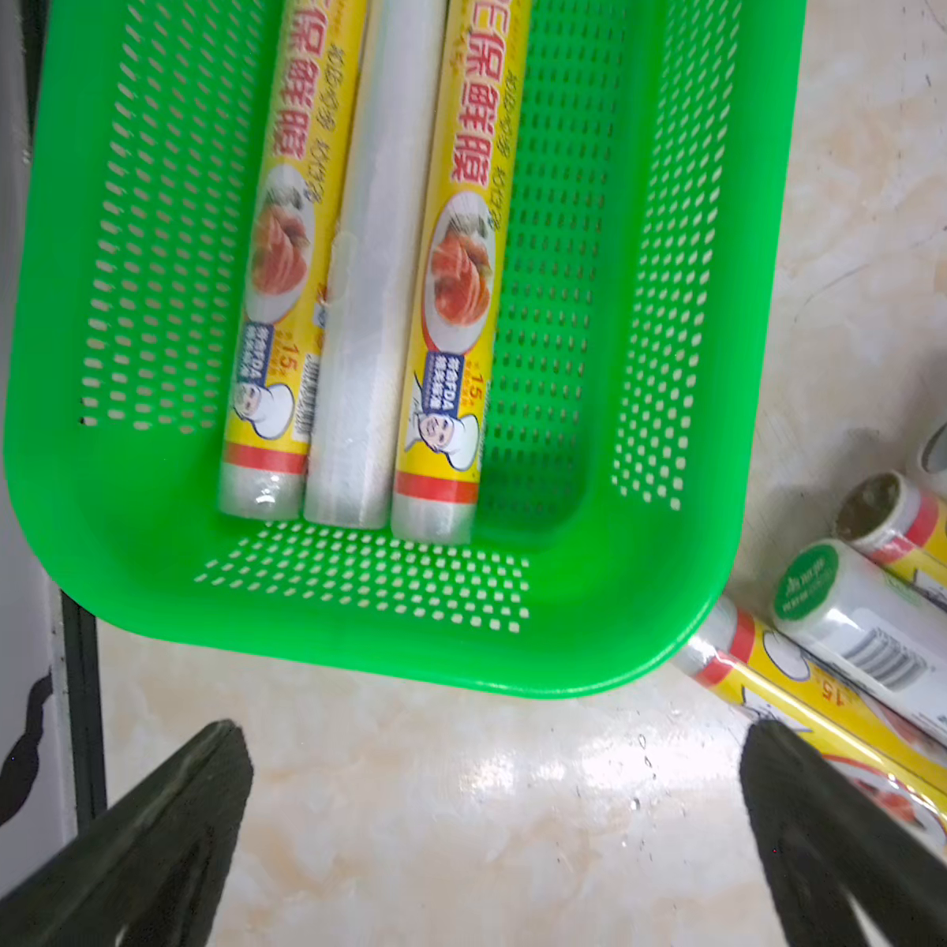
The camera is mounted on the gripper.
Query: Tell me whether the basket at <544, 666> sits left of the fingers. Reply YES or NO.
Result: NO
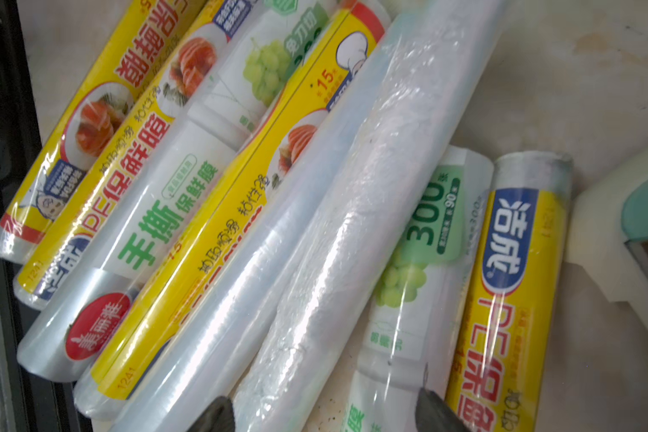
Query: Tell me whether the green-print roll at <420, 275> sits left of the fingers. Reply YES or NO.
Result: NO
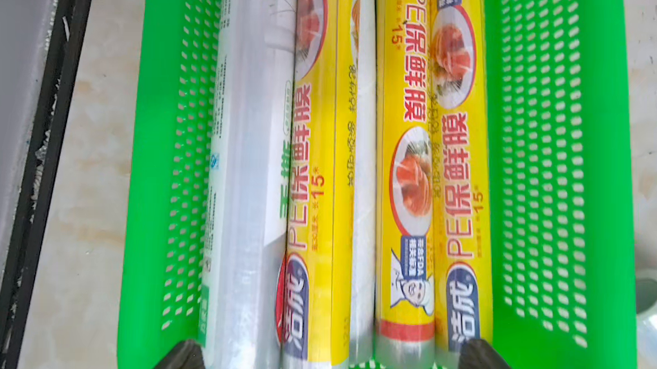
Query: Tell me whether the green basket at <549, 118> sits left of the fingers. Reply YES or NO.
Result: NO
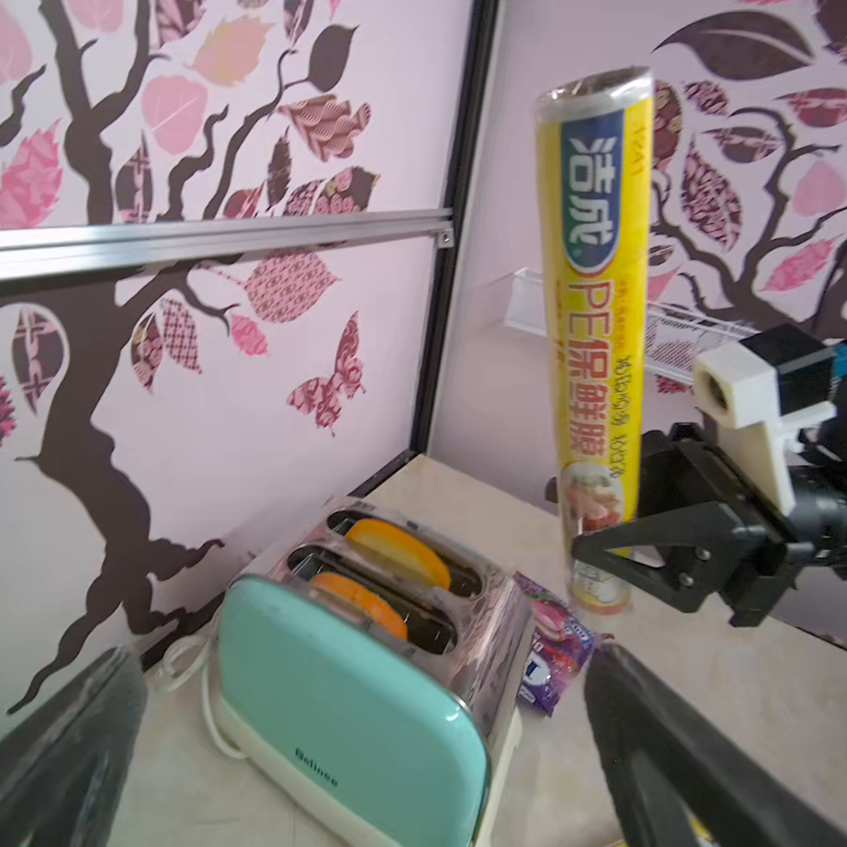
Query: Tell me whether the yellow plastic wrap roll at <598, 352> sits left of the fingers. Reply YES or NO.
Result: NO
